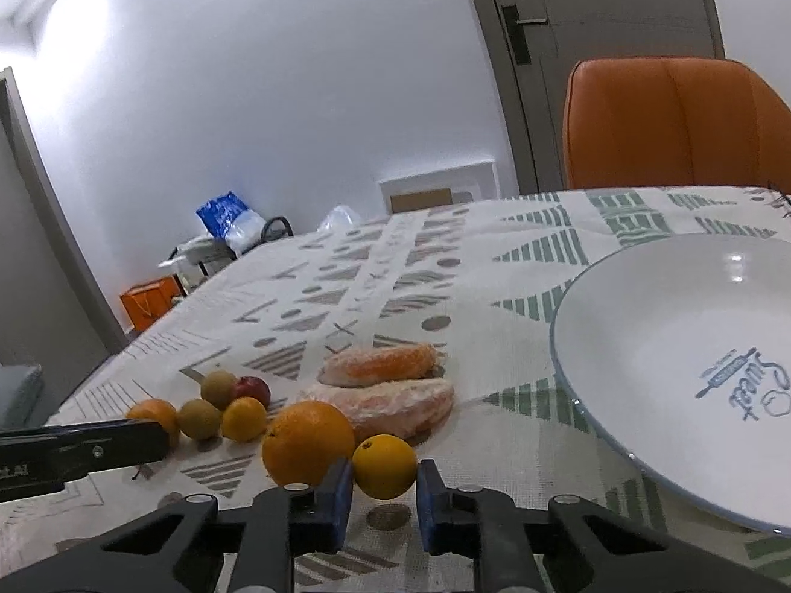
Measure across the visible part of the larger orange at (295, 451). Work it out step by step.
Real span ≈ 4.2 cm
Edges: (269, 474), (341, 412)
Span in pixels = √((341 − 269)² + (474 − 412)²) = 95 px
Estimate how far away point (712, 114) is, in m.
0.51
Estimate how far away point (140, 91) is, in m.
1.65
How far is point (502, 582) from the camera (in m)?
0.06
